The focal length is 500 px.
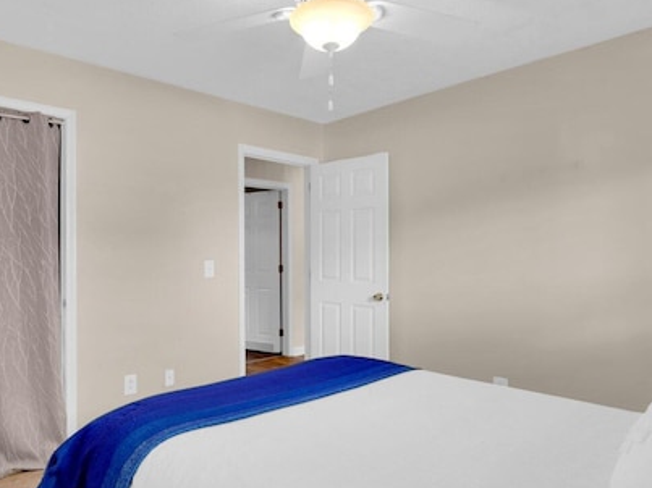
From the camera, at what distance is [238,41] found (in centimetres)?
284

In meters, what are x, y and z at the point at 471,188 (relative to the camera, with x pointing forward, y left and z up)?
(3.69, -1.00, 0.39)

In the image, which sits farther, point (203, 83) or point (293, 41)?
point (203, 83)

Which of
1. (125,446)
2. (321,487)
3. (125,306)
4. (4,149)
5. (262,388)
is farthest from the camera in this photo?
(125,306)

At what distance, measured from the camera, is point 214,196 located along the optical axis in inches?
147

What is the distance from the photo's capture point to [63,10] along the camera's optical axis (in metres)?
2.37

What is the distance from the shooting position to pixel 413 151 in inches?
157

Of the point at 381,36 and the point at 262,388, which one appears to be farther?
the point at 381,36

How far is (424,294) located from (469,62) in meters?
1.64

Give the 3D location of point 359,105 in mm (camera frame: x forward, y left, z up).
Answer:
(4134, -251, 1113)

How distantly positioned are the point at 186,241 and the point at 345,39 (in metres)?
2.03

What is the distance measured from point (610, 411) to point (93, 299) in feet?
8.89

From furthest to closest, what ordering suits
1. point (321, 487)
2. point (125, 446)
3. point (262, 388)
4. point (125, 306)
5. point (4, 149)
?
1. point (125, 306)
2. point (4, 149)
3. point (262, 388)
4. point (125, 446)
5. point (321, 487)

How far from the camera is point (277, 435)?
1.48 m

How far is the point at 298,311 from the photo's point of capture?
5.97 metres

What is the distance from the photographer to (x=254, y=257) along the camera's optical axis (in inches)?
245

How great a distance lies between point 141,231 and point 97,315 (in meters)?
0.63

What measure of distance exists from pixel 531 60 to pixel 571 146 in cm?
61

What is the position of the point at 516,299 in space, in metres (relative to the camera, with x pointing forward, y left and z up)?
(3.46, -1.23, -0.37)

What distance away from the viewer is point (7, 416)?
101 inches

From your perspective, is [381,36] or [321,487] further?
[381,36]

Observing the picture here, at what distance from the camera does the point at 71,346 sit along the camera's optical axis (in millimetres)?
2868

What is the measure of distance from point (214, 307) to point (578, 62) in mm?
2864
